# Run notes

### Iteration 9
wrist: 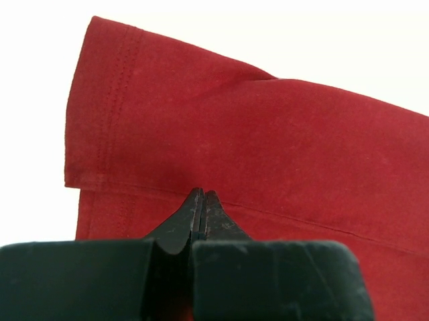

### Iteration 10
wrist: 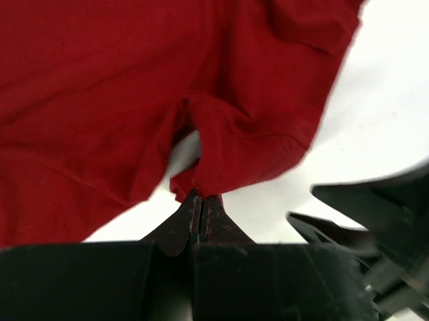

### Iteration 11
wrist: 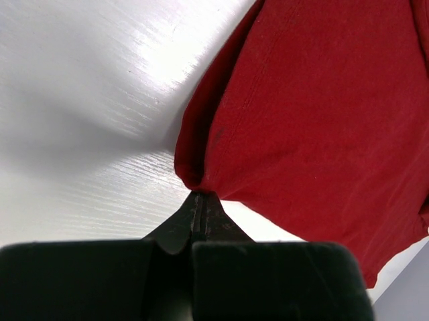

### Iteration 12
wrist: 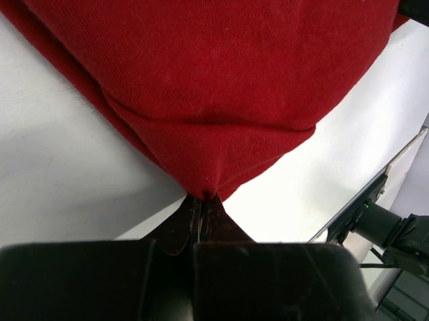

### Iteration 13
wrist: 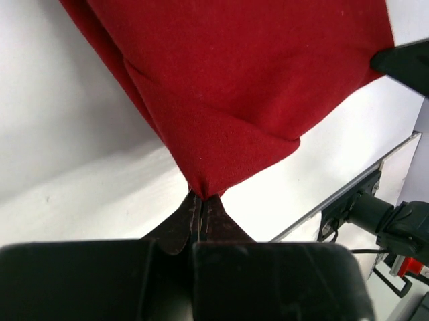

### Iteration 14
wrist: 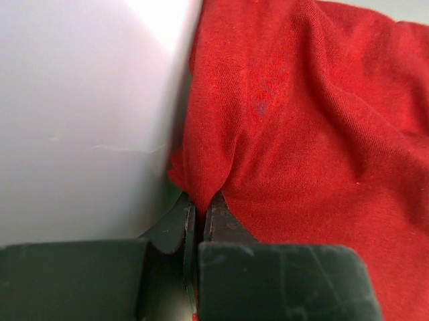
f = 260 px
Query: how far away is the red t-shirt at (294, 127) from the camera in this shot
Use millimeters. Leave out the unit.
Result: 164
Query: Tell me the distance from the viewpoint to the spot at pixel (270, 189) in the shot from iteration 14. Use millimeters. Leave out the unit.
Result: 149
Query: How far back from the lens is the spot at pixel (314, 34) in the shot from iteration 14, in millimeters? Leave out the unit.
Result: 169
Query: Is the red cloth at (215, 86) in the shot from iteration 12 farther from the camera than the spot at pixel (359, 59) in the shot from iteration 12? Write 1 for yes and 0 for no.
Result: 0
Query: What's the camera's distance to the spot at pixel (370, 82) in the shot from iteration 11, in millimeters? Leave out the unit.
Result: 220
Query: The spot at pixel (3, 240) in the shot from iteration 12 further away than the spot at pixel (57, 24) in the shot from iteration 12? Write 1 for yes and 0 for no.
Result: 1
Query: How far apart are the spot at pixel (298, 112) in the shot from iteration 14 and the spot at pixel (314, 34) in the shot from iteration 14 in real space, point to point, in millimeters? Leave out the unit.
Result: 53
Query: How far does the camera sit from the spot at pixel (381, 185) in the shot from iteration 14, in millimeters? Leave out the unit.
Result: 169
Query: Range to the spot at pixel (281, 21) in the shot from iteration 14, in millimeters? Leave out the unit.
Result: 169
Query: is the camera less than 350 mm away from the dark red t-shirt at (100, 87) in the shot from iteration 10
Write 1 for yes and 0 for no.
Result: 1
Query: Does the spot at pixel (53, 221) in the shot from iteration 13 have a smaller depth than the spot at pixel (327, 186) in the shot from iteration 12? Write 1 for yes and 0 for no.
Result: 1
